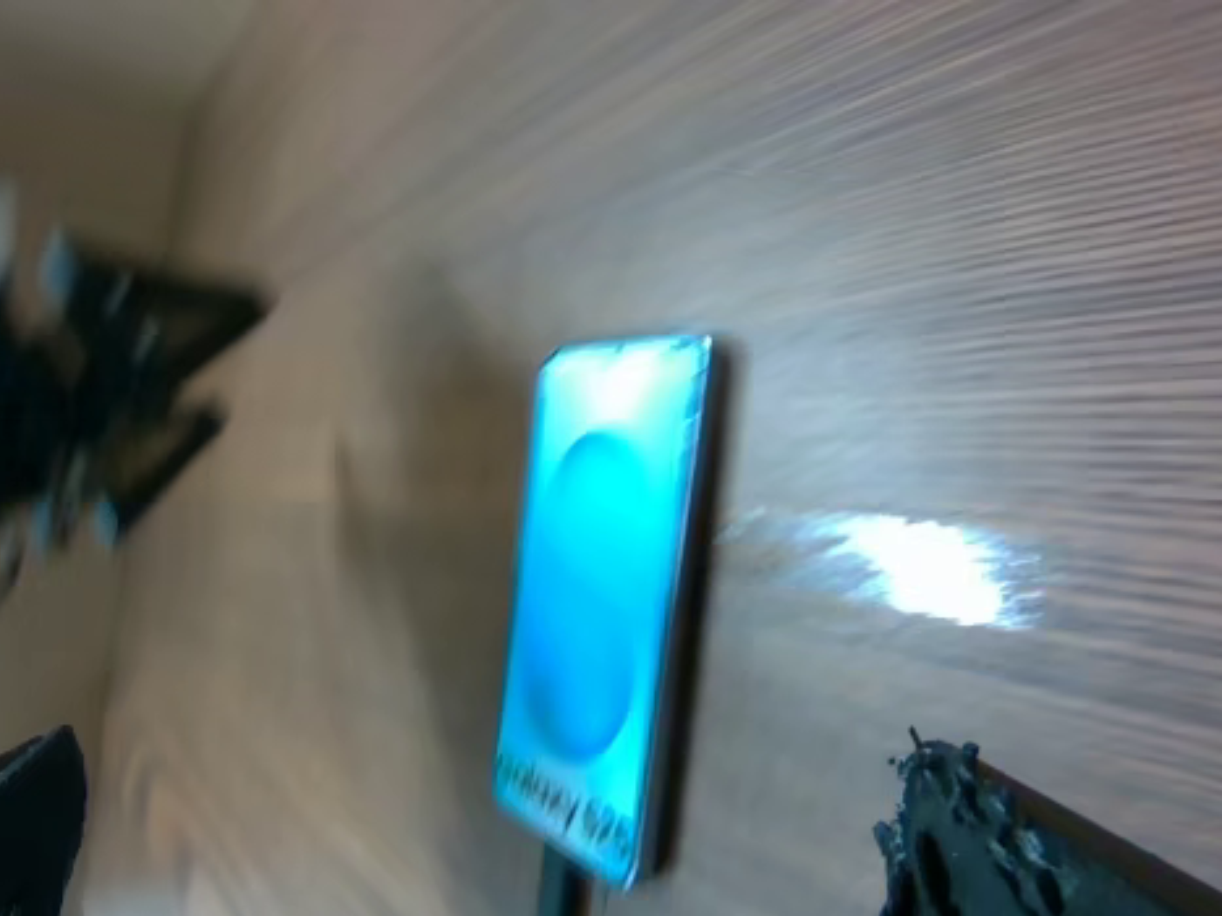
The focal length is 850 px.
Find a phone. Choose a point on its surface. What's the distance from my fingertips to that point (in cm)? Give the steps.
Where the fingertips would meet: at (492, 779), depth ≈ 9.5 cm
Phone: at (626, 391), depth ≈ 23.3 cm
Forward = object depth - fingertip depth = 23.3 - 9.5 = 13.8 cm
Right of the fingertips ≈ 3.6 cm
Down from the fingertips ≈ -5.6 cm
Distance = √(forward² + right² + down²) = √(13.8² + 3.6² + (-5.6)²) = 15.3 cm
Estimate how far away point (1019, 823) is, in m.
0.074
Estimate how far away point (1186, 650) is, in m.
0.131
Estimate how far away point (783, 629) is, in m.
0.191
